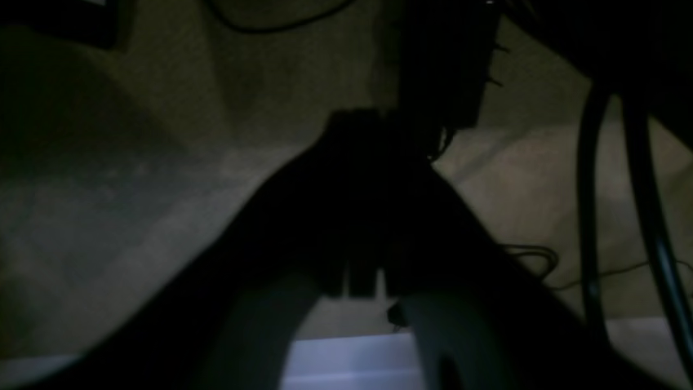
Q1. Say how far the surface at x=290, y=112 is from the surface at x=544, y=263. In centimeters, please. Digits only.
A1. 69.2

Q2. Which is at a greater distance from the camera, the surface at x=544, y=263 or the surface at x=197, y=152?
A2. surface at x=544, y=263

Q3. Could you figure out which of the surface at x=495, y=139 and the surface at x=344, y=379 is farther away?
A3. surface at x=344, y=379

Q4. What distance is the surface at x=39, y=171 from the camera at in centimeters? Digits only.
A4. 77.1

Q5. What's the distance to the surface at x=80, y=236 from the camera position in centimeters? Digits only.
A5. 88.1

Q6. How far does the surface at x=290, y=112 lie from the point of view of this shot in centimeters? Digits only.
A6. 69.7

